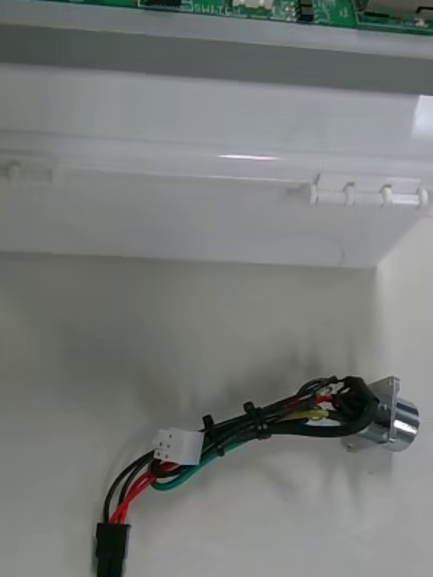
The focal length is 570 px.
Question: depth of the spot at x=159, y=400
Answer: The spot at x=159, y=400 sits about 280 mm away.

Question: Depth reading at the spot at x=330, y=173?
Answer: I'd say 226 mm.

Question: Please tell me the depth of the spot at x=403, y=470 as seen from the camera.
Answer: 280 mm or so.

